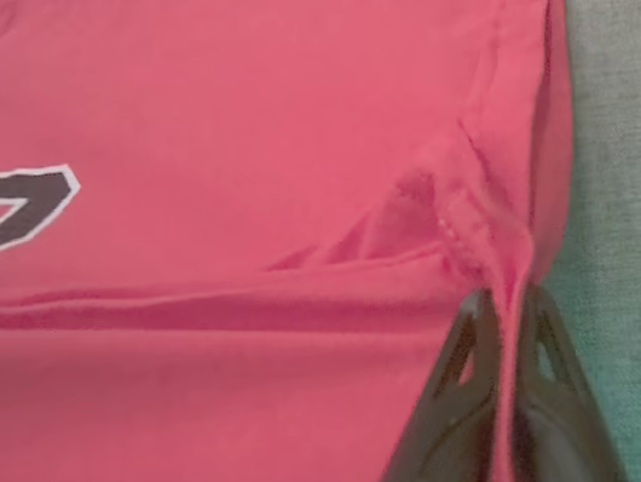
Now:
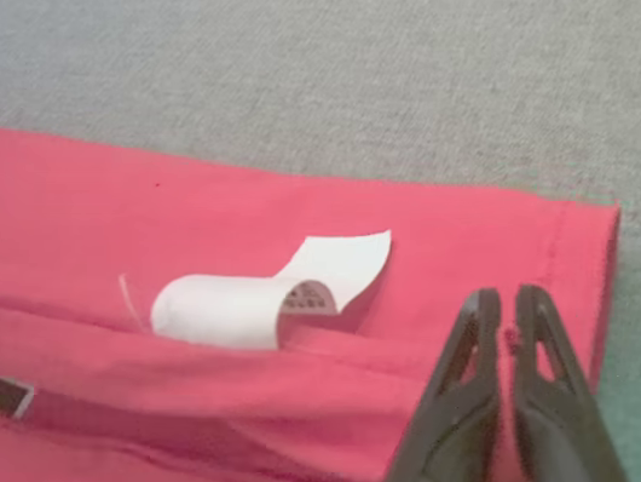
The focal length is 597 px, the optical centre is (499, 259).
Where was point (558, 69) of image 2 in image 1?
out of view
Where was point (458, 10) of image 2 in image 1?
out of view
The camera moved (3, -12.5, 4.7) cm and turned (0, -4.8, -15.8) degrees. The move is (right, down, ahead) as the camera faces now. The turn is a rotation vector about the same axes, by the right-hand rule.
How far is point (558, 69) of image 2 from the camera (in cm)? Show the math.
Match in image 1: out of view, so can't triangulate
Depth by eye ≈ 20.6 cm
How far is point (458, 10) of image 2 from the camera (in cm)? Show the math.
Match in image 1: out of view, so can't triangulate
Depth by eye ≈ 23.5 cm
